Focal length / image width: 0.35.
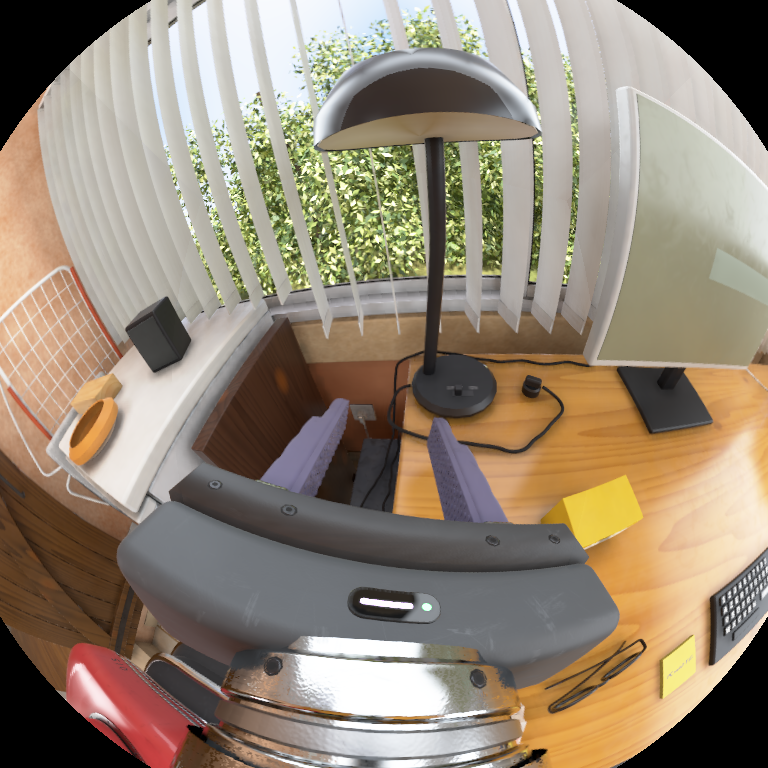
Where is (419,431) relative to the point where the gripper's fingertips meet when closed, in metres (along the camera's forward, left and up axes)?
(0.206, -0.051, -0.043)

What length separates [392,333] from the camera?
69.6 centimetres

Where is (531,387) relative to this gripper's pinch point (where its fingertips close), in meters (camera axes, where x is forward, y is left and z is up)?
(0.204, -0.245, 0.024)

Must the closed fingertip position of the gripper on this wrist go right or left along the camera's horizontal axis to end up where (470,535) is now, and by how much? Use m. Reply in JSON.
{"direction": "right", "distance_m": 0.021}

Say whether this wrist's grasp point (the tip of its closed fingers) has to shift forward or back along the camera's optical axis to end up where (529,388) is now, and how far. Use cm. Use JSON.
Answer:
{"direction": "forward", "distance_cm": 20.4}

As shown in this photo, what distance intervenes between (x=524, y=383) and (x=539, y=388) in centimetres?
2.8

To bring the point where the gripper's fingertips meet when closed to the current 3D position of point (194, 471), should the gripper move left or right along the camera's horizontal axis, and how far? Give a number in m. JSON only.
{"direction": "left", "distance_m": 0.063}

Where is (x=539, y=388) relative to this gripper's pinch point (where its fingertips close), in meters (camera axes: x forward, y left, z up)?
(0.200, -0.260, 0.022)

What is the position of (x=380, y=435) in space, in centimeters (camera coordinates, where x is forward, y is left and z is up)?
(106.4, 1.4, -20.5)

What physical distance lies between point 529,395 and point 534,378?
3.0cm

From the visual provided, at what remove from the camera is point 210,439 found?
15.16 inches

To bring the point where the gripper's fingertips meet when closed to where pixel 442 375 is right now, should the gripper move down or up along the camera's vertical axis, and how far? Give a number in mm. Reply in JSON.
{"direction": "up", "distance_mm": 45}

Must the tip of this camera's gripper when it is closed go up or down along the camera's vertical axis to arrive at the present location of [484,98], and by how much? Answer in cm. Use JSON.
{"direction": "up", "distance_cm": 20.9}

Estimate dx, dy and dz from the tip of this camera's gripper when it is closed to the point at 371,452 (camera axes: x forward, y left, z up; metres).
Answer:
(0.518, 0.038, -0.157)

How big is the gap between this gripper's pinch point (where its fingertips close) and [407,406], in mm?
250

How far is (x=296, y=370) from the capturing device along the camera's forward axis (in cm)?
69.0

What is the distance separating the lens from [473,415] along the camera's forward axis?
40.6 centimetres

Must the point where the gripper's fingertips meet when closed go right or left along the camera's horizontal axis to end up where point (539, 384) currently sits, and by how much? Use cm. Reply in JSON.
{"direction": "right", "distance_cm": 25.5}

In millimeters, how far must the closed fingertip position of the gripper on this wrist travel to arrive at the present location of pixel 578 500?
224
